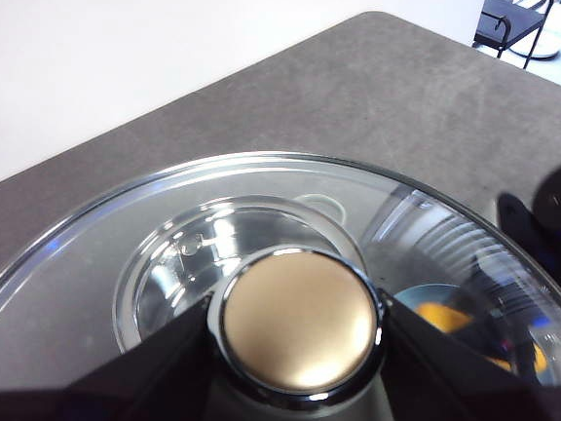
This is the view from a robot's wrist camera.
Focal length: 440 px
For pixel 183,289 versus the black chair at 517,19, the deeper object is the black chair at 517,19.
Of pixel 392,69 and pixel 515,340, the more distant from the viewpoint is pixel 392,69.
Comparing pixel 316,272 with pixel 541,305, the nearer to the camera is pixel 316,272.
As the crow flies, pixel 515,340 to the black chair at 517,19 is 208.7 cm.
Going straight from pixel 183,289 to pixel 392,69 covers 85.6 cm.
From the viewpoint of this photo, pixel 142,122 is 81.8 cm away.
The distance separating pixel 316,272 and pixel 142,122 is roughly 77.4 cm.
